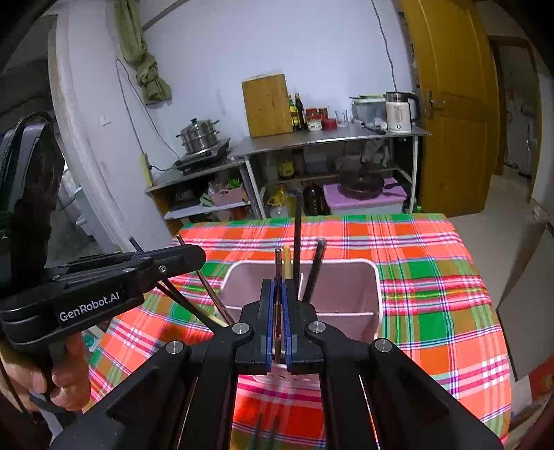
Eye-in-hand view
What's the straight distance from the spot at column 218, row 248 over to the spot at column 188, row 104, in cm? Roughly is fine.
144 centimetres
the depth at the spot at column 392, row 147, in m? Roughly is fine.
1.29 metres
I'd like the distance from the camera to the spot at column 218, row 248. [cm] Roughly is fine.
50 centimetres
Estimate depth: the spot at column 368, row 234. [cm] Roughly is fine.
42 centimetres
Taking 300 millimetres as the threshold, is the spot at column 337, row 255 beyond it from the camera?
yes
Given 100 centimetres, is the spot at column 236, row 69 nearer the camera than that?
no
